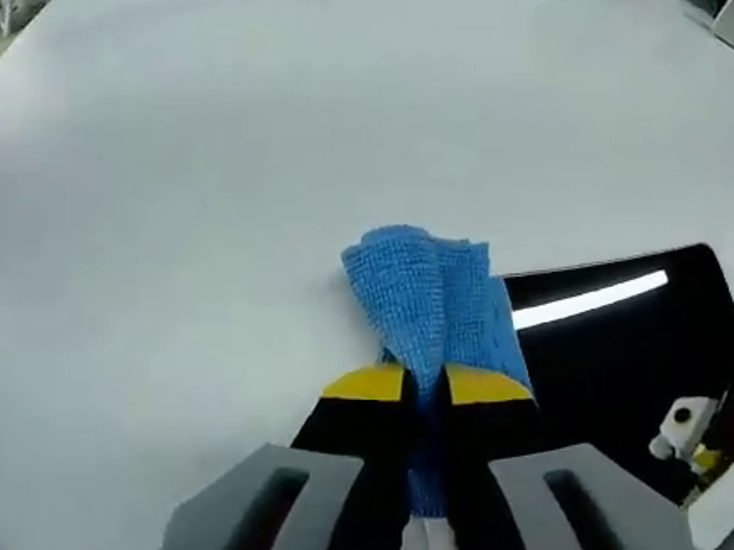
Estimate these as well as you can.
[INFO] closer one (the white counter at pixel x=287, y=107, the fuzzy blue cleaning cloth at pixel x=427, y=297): the fuzzy blue cleaning cloth
